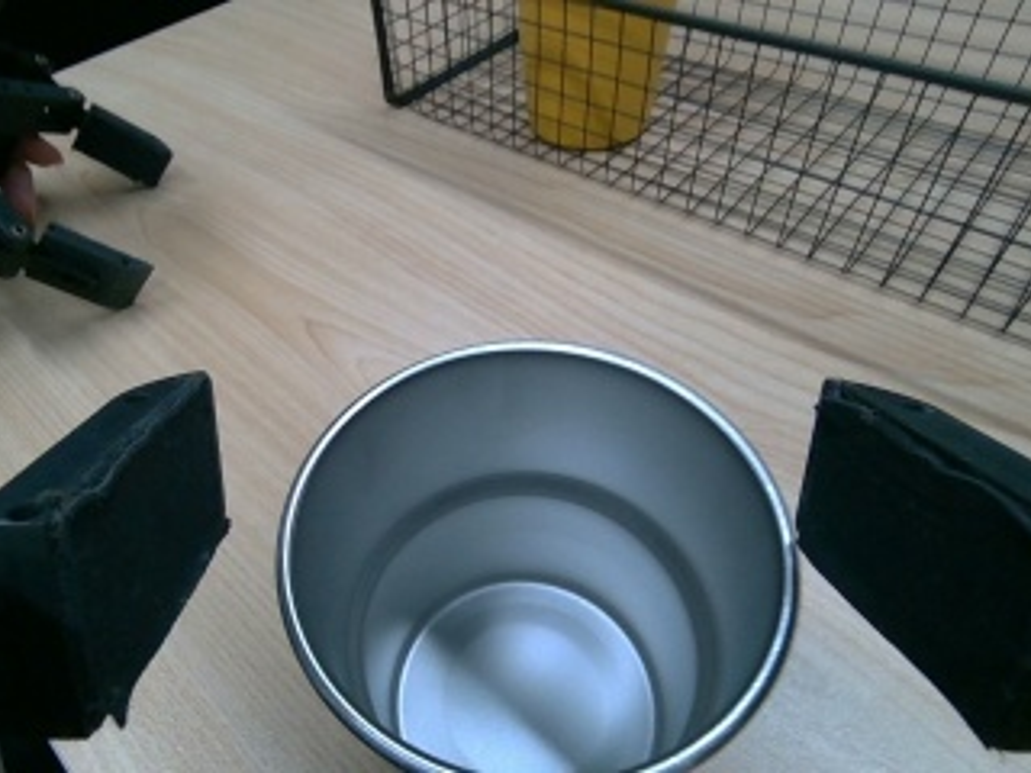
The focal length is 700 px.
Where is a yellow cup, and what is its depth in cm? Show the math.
Position in the image: (591, 46)
Opposite edges: (526, 75), (658, 75)
Apparent size = 658 - 526 = 132 px
Real size ≈ 5.9 cm
Distance from the camera = focal length * real size / apparent size = 700 * 5.9 / 132 = 31.3 cm
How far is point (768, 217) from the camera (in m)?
0.29
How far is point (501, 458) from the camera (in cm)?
15.1
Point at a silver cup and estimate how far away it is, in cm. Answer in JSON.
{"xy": [539, 555], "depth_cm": 16.4}
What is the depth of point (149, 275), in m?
0.28
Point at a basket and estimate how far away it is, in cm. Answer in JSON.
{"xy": [974, 162], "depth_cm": 30.0}
